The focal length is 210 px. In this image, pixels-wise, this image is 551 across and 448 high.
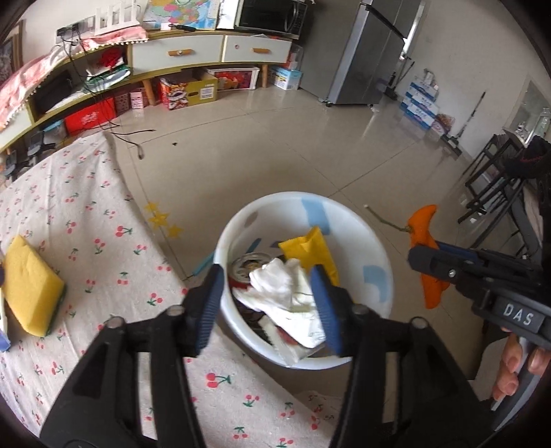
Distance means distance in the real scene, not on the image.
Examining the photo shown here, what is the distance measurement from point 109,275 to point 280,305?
14.3 centimetres

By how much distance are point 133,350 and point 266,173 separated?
695mm

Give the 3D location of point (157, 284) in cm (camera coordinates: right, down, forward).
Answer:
(-8.7, 5.4, 14.7)

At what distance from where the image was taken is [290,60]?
116.1cm

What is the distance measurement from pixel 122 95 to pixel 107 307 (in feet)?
3.68

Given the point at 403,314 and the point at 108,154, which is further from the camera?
the point at 403,314

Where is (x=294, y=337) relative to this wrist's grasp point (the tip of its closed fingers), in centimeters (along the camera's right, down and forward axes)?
(2.2, 6.0, 1.5)

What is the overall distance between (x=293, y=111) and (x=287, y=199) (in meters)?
1.05

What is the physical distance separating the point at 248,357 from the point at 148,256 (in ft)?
0.38

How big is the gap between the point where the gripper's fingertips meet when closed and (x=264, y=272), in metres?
0.03

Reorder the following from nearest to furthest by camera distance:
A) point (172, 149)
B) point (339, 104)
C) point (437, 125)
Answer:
point (172, 149)
point (339, 104)
point (437, 125)

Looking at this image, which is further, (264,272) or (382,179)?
(382,179)

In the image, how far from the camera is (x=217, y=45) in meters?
0.80

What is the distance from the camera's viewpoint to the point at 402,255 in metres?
0.63

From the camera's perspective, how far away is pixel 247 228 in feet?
0.72

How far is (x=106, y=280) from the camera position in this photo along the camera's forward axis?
0.435 feet

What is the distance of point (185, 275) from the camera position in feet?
1.50

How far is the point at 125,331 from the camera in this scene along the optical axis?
6.0cm

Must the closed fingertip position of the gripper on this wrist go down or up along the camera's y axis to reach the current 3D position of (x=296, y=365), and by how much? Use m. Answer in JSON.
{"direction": "down", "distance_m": 0.079}

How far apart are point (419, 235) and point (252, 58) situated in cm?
128.4

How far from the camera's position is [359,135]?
111.0 cm

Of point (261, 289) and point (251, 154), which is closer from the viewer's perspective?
point (261, 289)

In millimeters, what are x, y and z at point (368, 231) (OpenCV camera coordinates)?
(119, 17, 228)

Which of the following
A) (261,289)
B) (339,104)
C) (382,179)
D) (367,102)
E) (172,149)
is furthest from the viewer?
(367,102)

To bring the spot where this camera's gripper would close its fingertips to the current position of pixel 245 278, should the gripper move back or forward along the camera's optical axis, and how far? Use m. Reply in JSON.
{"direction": "forward", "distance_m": 0.061}

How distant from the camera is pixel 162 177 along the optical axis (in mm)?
618

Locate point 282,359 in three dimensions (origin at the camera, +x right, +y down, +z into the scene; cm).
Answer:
(1.2, 10.8, 13.3)
